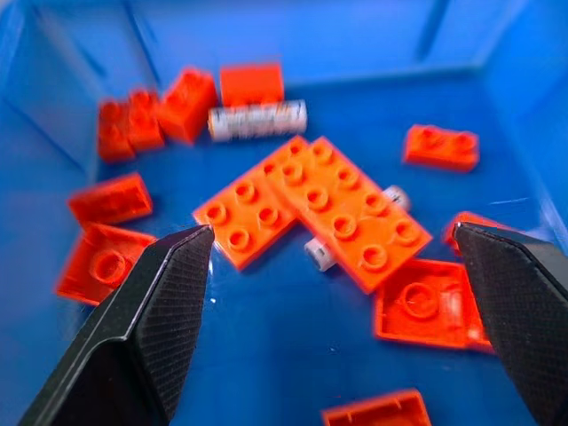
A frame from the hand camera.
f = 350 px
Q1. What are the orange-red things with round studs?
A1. They are toy building bricks and plates.

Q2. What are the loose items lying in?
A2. A blue plastic bin

Q3. the depth at the spot at pixel (442, 100)? In cm, please.
A3. 19.2 cm

Q4. From the camera's viewpoint, is the spot at pixel (20, 106) closer in than the spot at pixel (407, 136)? True or false?
A4. True

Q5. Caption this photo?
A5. A black two-fingered gripper hovers over scattered toy building bricks in a bin.

Q6. Guess how far the flat orange plate at (333, 209) is from the lens. In cm, please.
A6. 14.4 cm

